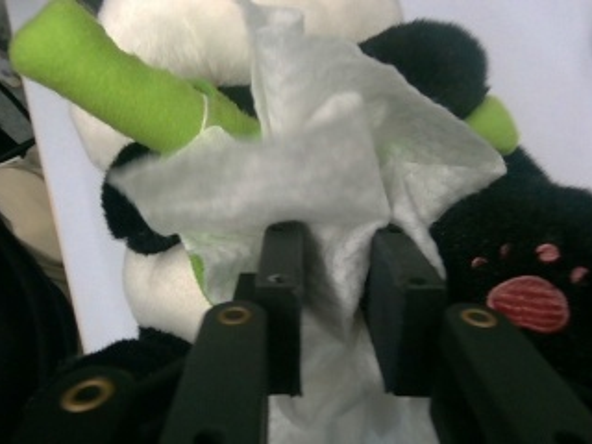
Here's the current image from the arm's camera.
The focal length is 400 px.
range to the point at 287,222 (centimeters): 11.5
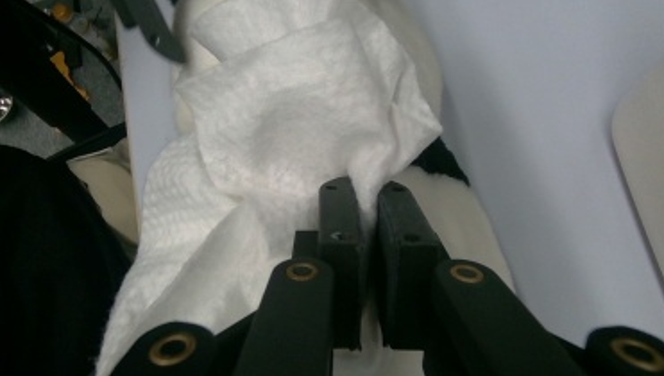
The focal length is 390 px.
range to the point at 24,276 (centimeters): 30.0
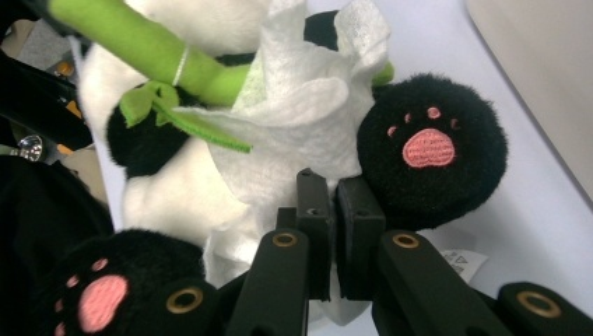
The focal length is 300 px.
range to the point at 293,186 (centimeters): 10.6
